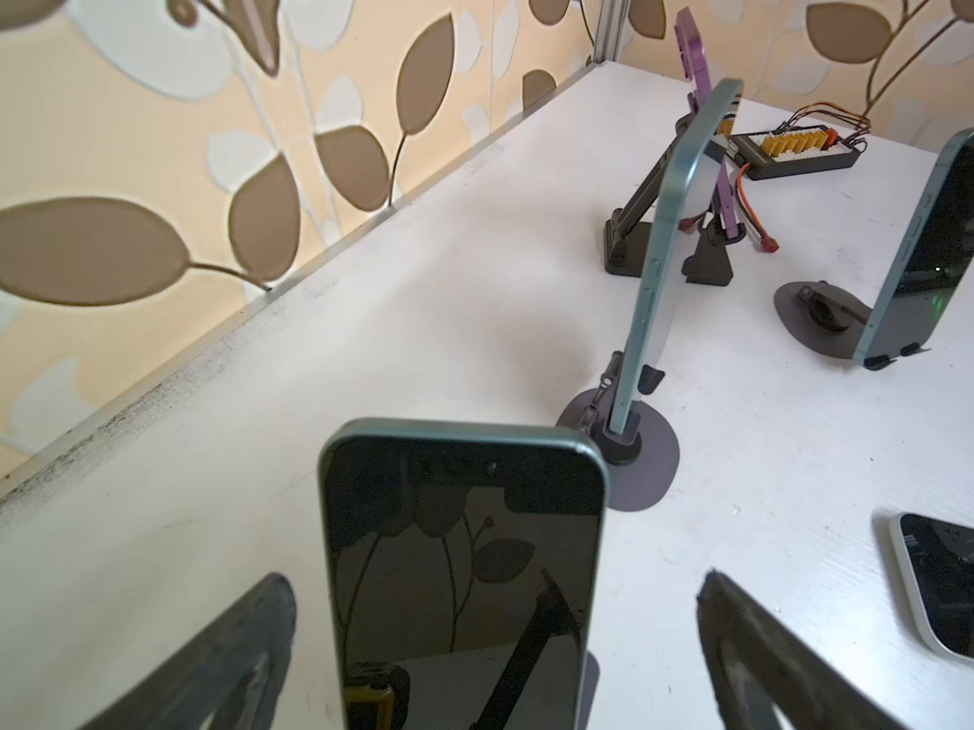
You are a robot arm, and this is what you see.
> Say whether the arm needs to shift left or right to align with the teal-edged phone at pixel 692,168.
right
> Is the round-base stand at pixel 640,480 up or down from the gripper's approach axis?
down
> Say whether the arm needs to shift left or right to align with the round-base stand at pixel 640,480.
right
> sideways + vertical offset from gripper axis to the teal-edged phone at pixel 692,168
right by 5.7 centimetres / up by 8.2 centimetres
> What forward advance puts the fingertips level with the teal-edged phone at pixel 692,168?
about 6.6 centimetres
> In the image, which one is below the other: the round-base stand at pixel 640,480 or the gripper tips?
the gripper tips
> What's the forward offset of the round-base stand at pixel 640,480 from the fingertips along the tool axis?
about 14.5 centimetres
